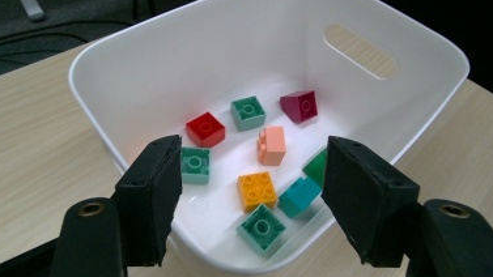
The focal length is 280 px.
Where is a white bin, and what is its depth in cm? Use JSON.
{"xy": [238, 46], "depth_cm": 29.7}
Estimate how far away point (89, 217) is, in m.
0.06
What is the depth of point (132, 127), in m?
0.26
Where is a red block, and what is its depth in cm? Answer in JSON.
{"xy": [204, 127], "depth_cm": 31.5}
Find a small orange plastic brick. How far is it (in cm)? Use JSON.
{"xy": [255, 188], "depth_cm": 28.1}
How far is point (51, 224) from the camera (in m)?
0.26
